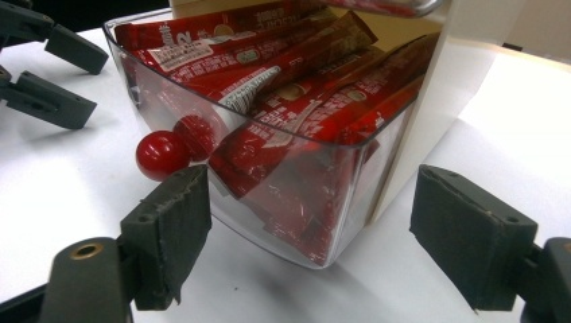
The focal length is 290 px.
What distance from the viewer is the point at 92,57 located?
0.248m

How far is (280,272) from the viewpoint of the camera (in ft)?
0.424

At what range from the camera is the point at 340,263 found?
0.436 ft

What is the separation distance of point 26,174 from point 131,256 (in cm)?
15.8

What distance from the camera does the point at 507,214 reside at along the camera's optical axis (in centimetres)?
6.6

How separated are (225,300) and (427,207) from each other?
3.39 inches

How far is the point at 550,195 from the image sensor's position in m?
0.167

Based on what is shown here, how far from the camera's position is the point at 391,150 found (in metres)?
0.091

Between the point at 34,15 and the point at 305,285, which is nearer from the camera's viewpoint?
the point at 305,285

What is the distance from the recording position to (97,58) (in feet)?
0.820

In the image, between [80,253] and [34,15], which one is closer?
[80,253]

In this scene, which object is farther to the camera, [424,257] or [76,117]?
[76,117]

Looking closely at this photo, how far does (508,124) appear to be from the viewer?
0.217m

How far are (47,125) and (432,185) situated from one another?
0.240m

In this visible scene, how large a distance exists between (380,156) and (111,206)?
0.141 m

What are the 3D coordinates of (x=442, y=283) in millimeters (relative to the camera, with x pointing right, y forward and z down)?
(69, 127, 53)

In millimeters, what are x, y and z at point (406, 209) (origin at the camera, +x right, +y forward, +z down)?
(65, 156, 26)

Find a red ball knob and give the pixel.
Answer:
(160, 154)
